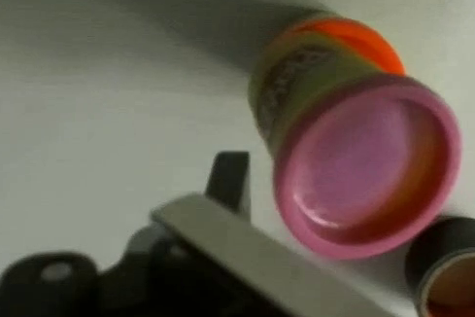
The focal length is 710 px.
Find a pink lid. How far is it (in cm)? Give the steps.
Location: (367, 159)
Opposite edges: (285, 222), (453, 114)
Span in pixels = √((453 − 285)² + (222 − 114)²) = 200 px
Actual span ≈ 5.0 cm
Distance = focal length × actual span ÷ span in pixels = 710 × 5.0 ÷ 200 = 17.8 cm
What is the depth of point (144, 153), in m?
0.288
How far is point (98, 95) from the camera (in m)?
0.281
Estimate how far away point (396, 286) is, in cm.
30.8
